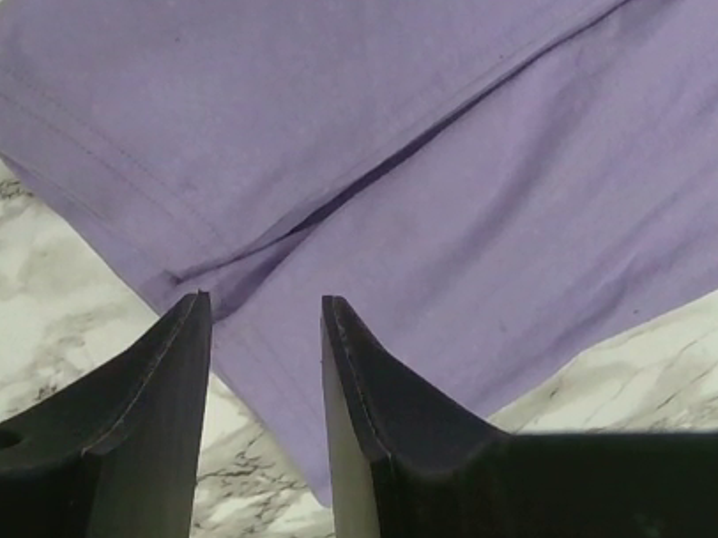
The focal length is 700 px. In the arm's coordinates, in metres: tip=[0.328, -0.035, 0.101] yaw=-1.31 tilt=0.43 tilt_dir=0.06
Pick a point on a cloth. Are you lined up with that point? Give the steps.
Cloth: at (485, 64)
Where the gripper would land: (251, 169)
Offset right in the picture ≈ 0.074 m
Offset up in the picture ≈ 0.032 m
Picture right, in the arm's axes = (cos(yaw), sin(yaw)) = (cos(-1.31), sin(-1.31)) = (0.258, -0.966)
Picture up, in the arm's axes = (-sin(yaw), cos(yaw)) = (0.966, 0.258)
Move = offset right * picture right + offset up * picture up = 0.074 * (0.258, -0.966) + 0.032 * (0.966, 0.258) = (0.050, -0.063) m
New position = tip + move = (0.328, -0.035) + (0.050, -0.063) = (0.378, -0.098) m
Length of the move = sqrt(0.050^2 + (-0.063)^2) = 0.080 m
Lined up (within 0.02 m)? 0.080 >= 0.02, so no
